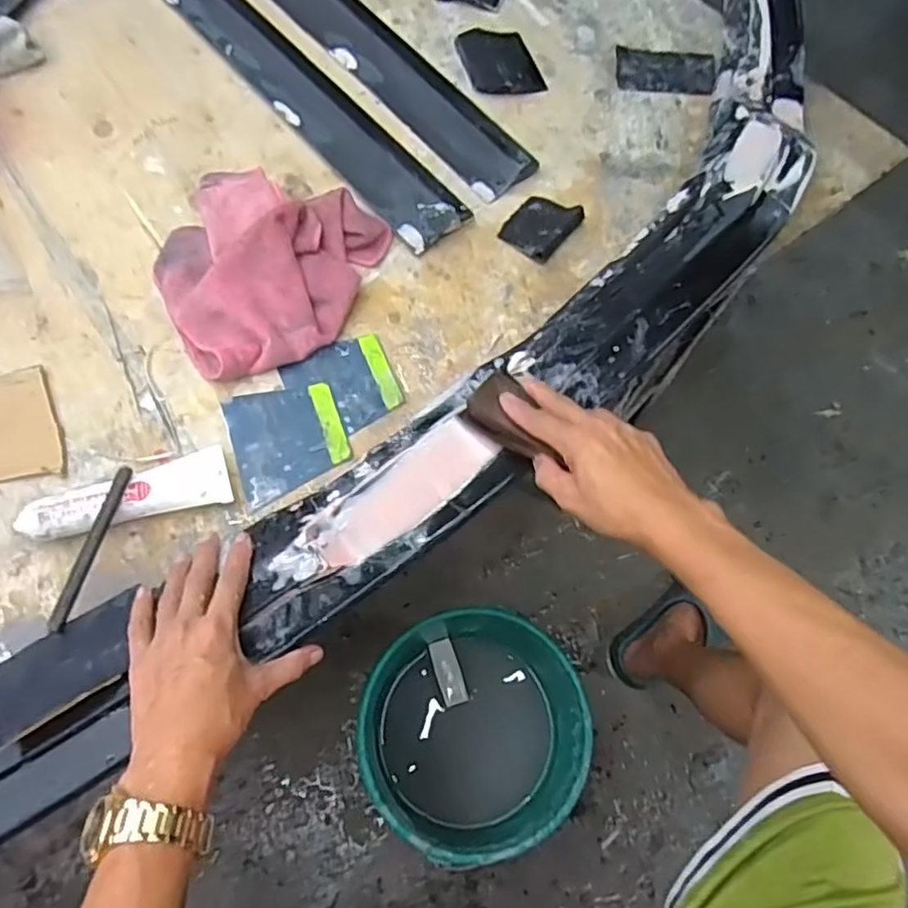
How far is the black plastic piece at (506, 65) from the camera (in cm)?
77.2
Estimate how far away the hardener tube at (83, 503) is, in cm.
55.2
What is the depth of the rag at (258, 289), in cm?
63.3
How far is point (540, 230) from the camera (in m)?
0.669
